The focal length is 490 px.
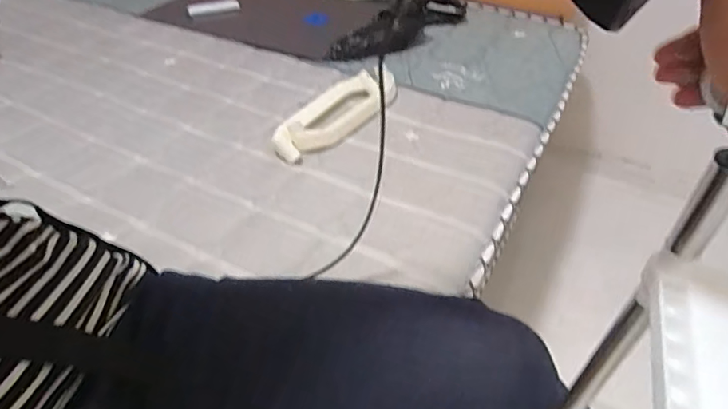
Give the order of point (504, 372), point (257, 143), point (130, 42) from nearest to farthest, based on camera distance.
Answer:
point (504, 372) < point (257, 143) < point (130, 42)

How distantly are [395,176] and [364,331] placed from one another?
368 mm

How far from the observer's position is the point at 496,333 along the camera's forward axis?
1.603ft

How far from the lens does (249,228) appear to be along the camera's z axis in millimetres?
710

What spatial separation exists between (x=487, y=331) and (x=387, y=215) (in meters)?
0.278

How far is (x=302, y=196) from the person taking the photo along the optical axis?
76.0 cm

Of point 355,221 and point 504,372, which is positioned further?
point 355,221

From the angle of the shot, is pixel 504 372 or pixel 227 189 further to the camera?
pixel 227 189

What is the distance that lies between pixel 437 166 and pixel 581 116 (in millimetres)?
971

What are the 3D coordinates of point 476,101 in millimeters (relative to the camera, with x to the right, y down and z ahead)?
(225, -206, 971)

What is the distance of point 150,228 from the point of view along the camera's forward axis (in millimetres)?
709

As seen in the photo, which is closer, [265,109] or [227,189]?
[227,189]

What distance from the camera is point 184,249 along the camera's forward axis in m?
0.680

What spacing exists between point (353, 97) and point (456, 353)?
1.924 ft

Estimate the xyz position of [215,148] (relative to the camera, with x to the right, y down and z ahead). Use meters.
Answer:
(-0.264, -0.100, 0.864)

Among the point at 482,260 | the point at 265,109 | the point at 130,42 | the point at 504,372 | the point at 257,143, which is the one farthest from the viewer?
the point at 130,42

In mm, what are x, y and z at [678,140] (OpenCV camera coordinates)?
(896, -181, 1386)

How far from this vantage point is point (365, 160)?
2.694ft

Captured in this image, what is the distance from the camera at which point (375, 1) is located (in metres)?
1.304

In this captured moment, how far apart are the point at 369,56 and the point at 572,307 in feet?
2.389

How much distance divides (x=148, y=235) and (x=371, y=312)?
378 mm

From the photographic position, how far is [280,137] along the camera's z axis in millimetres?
820

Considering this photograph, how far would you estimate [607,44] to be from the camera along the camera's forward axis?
140.2cm
